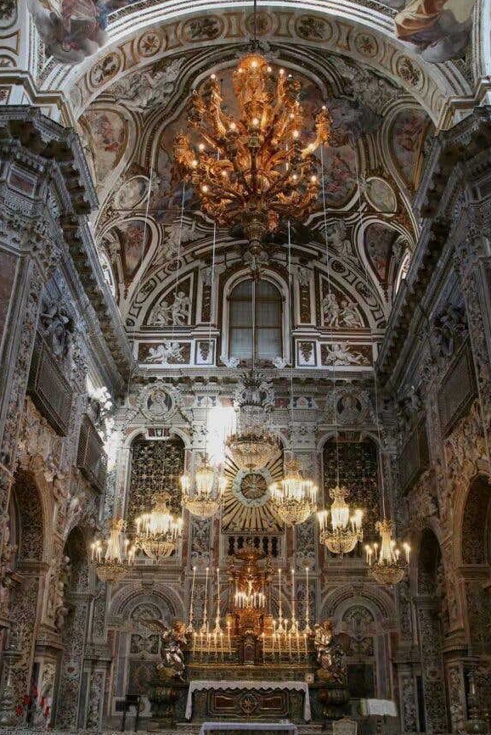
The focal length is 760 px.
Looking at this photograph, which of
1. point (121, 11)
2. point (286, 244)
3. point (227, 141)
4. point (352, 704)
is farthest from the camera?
point (286, 244)

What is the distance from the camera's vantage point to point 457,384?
12375 mm

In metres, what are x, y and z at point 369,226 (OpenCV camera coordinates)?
(2.91, -3.33, 17.95)

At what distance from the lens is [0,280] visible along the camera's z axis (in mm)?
10574

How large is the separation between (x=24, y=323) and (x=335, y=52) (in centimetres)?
787

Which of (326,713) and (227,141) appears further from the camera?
(326,713)

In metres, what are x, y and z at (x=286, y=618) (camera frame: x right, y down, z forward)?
(0.89, 5.44, 16.28)

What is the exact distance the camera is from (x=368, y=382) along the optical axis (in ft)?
60.9

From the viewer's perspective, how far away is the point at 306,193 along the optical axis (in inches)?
433

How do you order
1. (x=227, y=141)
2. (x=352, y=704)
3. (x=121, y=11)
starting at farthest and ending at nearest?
(x=352, y=704)
(x=121, y=11)
(x=227, y=141)

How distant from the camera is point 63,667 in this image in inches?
572

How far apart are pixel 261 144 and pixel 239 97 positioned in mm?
1225

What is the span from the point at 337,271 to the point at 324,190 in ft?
9.07

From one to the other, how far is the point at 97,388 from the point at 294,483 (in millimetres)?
6260

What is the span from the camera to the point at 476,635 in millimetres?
11730

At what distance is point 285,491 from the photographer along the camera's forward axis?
40.1 feet

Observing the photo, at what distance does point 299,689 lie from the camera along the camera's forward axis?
13867 mm

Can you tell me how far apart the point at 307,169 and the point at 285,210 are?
2.11 ft

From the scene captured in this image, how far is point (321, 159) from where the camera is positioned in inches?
654

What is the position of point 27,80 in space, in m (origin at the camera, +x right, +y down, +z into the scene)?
(-3.33, -4.40, 11.79)

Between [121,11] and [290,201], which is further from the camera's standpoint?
[121,11]

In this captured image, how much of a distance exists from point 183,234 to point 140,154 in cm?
311

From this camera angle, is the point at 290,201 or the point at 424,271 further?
the point at 424,271
